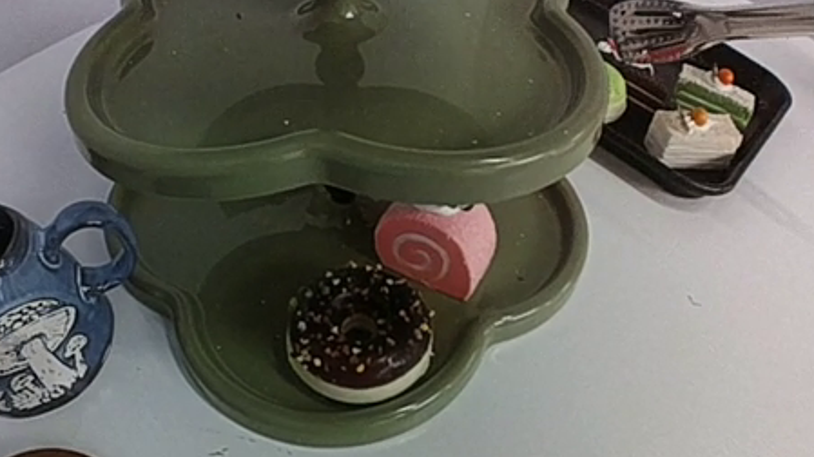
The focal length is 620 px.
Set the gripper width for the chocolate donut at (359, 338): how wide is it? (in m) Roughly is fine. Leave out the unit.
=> 0.07
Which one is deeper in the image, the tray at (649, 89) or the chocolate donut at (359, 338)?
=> tray
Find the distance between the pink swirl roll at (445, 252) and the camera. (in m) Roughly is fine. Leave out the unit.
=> 0.30
